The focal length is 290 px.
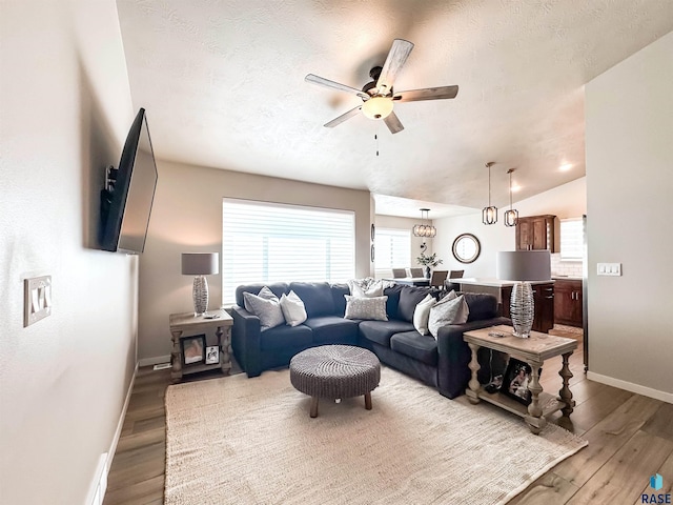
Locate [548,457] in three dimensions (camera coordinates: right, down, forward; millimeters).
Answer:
(1353, 1306, 1853)

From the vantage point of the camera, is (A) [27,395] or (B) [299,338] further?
(B) [299,338]

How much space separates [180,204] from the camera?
3.75 meters

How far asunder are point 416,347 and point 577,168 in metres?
5.00

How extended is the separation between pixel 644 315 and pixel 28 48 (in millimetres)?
4371

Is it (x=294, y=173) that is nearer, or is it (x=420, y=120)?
(x=420, y=120)

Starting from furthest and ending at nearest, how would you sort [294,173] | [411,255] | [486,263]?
1. [411,255]
2. [486,263]
3. [294,173]

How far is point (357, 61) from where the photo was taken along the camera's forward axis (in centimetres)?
245

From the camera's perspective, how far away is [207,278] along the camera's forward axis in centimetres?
395

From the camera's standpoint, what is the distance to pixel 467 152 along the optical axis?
4.23 m

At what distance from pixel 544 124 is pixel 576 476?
3.76m

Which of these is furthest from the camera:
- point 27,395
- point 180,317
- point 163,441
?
point 180,317

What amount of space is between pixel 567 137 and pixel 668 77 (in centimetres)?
153

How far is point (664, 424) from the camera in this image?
2.21m

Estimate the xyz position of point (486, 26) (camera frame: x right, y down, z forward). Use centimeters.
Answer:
(116, -175, 225)

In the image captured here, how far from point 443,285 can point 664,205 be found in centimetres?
365

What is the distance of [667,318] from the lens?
2.60 metres

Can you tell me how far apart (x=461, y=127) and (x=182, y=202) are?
3643mm

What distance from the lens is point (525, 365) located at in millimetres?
2363

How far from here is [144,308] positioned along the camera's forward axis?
353 cm

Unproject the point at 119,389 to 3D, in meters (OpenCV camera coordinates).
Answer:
(-1.64, 1.04, 2.20)

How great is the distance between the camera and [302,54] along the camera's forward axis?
7.68 ft

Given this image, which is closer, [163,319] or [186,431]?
[186,431]
